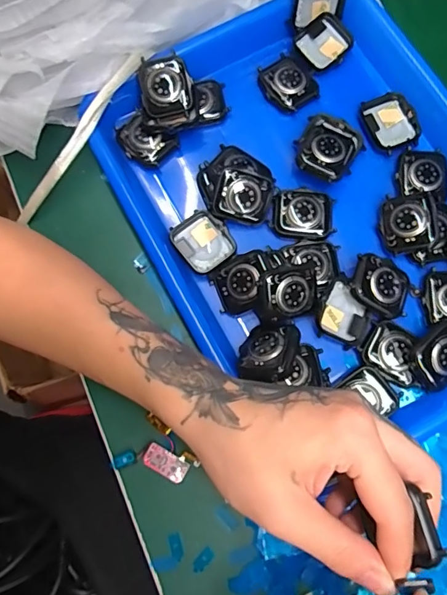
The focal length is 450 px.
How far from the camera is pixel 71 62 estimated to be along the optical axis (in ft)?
1.002

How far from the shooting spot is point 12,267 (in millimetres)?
271

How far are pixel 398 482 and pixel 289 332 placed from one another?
124mm

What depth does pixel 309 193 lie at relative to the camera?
335mm

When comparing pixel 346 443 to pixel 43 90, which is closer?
pixel 346 443

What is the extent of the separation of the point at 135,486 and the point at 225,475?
12.2cm

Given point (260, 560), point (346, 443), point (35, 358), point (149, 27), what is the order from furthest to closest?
point (35, 358), point (149, 27), point (260, 560), point (346, 443)

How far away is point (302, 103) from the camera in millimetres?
352

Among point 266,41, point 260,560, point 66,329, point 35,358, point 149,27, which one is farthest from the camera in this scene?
point 35,358

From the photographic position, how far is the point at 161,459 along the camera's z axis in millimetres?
304

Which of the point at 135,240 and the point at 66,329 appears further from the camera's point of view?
the point at 135,240

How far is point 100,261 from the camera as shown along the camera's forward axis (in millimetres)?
344

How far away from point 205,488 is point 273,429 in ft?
0.411

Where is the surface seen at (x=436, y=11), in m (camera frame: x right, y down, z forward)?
(0.204, -0.274, 0.430)

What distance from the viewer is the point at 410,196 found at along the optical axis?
32.7cm

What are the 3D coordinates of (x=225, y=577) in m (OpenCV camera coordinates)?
(0.001, 0.183, 0.293)

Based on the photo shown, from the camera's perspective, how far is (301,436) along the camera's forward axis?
20.1 cm

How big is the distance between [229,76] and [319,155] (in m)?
0.110

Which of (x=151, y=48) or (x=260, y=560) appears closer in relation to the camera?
(x=260, y=560)

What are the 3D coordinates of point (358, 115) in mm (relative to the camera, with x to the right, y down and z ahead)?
(107, -144, 356)

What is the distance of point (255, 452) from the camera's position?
0.207 m

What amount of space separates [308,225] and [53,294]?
0.597 feet

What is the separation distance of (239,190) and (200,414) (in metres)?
0.184
